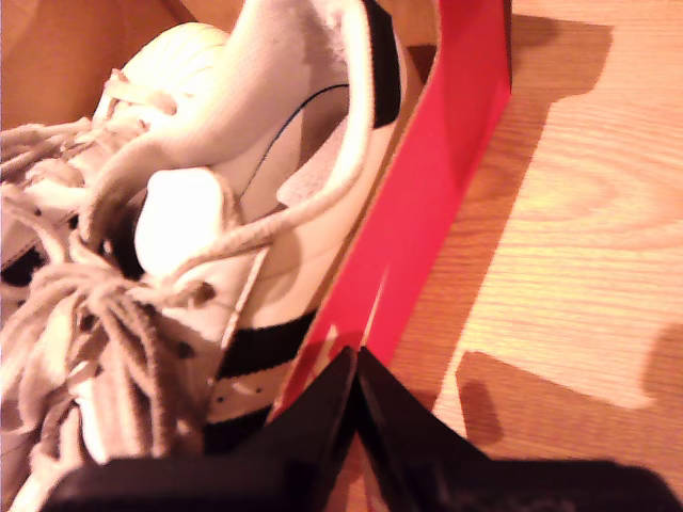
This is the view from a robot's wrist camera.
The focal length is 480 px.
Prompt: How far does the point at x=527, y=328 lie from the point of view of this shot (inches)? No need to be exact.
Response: about 7 inches

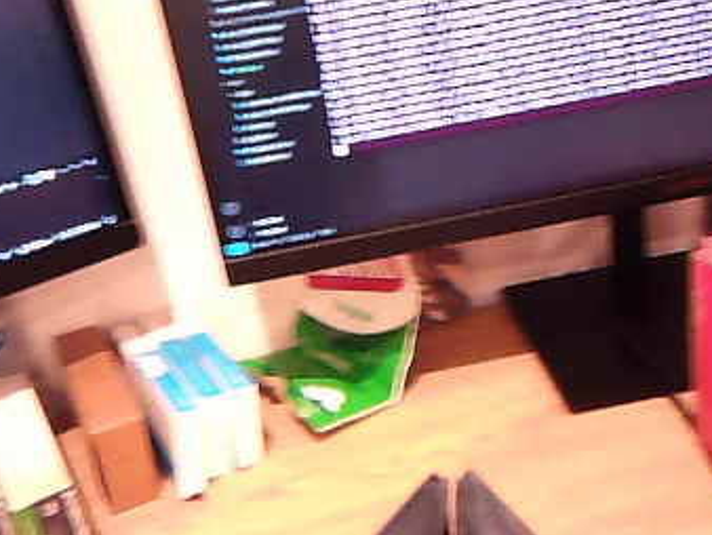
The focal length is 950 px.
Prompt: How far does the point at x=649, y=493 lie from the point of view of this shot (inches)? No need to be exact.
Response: about 19 inches

